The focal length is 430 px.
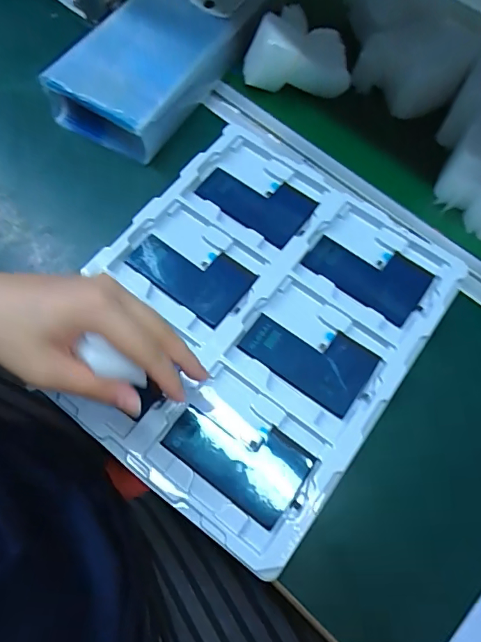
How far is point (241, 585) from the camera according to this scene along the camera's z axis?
417 millimetres

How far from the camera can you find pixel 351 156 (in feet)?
1.626

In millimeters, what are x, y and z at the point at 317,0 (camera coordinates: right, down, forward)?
(82, -344, 457)

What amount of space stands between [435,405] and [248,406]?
0.171 meters

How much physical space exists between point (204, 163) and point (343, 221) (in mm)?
154

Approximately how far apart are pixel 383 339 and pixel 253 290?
0.122 m

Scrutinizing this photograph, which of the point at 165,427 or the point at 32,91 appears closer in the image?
the point at 165,427

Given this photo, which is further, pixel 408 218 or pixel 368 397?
pixel 408 218

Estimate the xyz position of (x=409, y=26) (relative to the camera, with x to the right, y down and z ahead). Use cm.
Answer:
(19.5, -33.9, 49.1)

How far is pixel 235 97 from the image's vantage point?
494mm

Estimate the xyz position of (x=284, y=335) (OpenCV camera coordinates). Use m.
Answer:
(0.039, 0.013, 0.379)

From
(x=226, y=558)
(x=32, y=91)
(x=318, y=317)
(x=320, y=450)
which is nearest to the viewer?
(x=320, y=450)

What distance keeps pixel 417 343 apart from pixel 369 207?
143 millimetres

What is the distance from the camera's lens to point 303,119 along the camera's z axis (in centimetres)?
48.2

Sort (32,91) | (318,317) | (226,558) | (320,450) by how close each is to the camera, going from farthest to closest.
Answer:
(32,91), (226,558), (318,317), (320,450)

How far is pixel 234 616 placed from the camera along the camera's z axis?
15.74 inches

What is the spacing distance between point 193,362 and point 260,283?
0.425ft

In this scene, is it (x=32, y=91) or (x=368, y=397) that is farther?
(x=32, y=91)

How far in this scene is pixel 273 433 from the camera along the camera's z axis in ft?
1.142

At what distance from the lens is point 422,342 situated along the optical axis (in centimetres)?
37.5

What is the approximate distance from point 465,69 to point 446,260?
0.752 feet

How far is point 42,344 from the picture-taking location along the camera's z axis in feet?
0.787

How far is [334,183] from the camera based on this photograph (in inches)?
17.16
